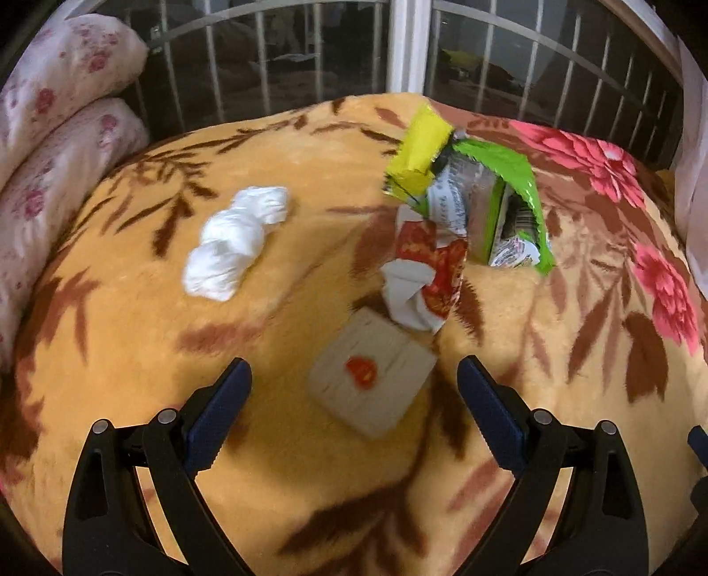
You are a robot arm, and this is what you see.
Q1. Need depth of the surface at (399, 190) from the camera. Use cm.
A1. 10.6

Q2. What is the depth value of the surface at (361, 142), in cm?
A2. 26.3

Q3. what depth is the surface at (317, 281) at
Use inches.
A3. 5.9

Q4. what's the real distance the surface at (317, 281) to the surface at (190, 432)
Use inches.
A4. 4.1

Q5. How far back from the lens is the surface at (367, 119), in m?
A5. 0.302

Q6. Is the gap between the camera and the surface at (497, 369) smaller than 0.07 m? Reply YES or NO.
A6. NO

